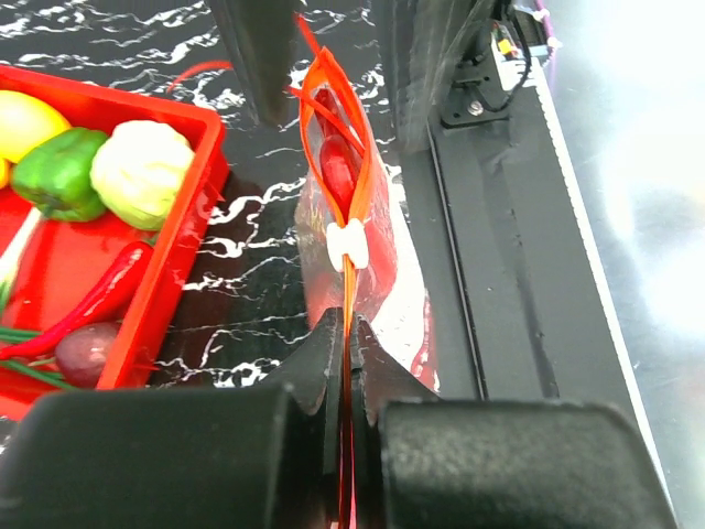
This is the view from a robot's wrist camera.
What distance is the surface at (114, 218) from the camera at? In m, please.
0.444 meters.

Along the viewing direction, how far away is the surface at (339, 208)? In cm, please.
14.2 centimeters.

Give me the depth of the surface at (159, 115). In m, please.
0.395 meters.

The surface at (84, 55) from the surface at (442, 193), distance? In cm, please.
46.4 centimeters.

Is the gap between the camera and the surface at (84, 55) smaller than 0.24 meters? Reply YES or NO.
NO.

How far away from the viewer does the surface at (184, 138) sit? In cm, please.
39.8 centimeters.

